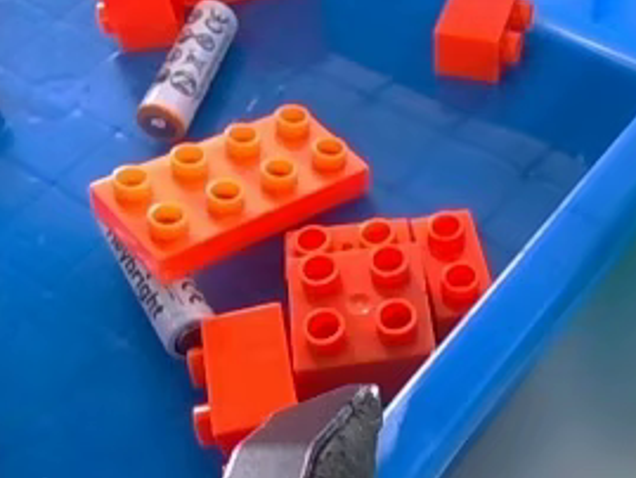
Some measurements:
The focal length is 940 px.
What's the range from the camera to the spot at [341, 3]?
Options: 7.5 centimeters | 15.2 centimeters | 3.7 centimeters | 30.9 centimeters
30.9 centimeters
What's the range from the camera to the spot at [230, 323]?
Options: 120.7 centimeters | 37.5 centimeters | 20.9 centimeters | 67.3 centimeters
20.9 centimeters
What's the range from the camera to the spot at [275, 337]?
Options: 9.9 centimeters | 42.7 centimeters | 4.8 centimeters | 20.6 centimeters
20.6 centimeters
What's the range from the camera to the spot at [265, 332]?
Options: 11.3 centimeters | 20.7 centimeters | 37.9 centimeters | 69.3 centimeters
20.7 centimeters
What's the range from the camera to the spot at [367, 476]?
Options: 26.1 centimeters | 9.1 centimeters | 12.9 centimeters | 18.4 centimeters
9.1 centimeters
